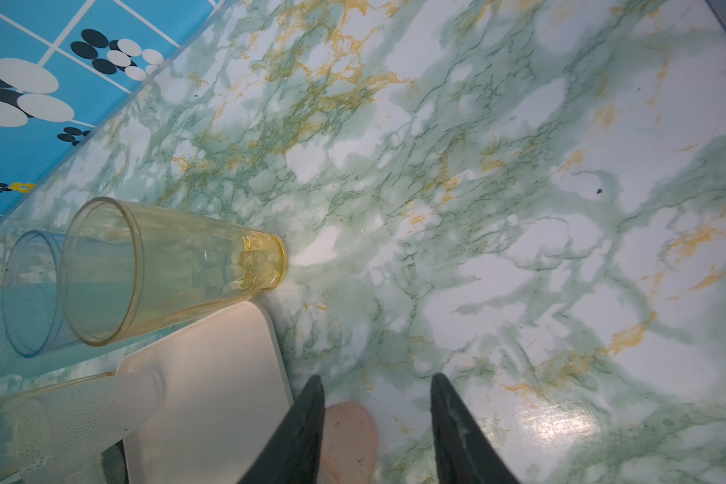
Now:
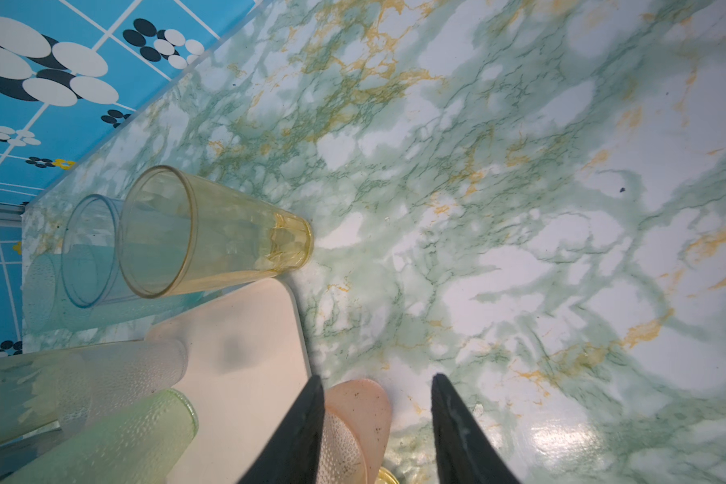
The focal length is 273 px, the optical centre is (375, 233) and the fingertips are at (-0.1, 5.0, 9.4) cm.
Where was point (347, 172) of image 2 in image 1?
[318, 184]
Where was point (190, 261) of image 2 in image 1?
[139, 301]
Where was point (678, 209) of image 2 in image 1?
[655, 208]
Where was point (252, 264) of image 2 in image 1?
[218, 294]
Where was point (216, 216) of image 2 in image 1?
[169, 248]
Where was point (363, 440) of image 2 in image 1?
[343, 478]
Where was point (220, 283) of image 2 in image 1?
[181, 318]
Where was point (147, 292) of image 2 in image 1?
[94, 338]
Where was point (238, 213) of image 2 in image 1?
[196, 241]
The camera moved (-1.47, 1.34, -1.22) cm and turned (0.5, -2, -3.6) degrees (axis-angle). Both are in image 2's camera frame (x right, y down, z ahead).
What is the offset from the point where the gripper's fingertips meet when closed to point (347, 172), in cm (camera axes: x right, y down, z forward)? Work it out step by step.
Same point in image 1: (318, 184)
Lens distortion: small
With the camera's turn undone = (318, 184) rotated by (-0.5, 2, 3.6) degrees = (331, 184)
Disparity in x = 331 − 347 = -16 px
Pixels from centre = 331 − 375 = -44 px
Depth = (focal length × move right − pixels from centre × move ahead) / disparity = (273 × (-1.47) − (-44) × (-1.22)) / (-16) = (-401.31 − 53.68) / (-16) = -454.99 / (-16) = 28.4 cm
Right of the camera ≈ -2.9 cm
Down from the camera ≈ -6.0 cm
From the fingertips = (right, down, depth) − fingertips = (-2.9, -6.0, 28.4) − (-0.1, 5.0, 9.4) = (-2.8, -11.0, 19.0) cm
If I closed now, would that point be between the fingertips? no
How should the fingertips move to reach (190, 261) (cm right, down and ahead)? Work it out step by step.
Same point in image 1: (139, 301)
Lens distortion: small
With the camera's turn undone = (139, 301) rotated by (-0.5, 2, 3.6) degrees = (151, 287)
Disparity in x = 151 − 190 = -39 px
Pixels from centre = 151 − 375 = -224 px
Depth = (focal length × move right − pixels from centre × move ahead) / disparity = (273 × (-1.47) − (-224) × (-1.22)) / (-39) = (-401.31 − 273.28) / (-39) = -674.59 / (-39) = 17.3 cm
Right of the camera ≈ -11.8 cm
Down from the camera ≈ 1.6 cm
From the fingertips = (right, down, depth) − fingertips = (-11.8, 1.6, 17.3) − (-0.1, 5.0, 9.4) = (-11.7, -3.4, 7.9) cm
If I closed now, would that point be between the fingertips? no
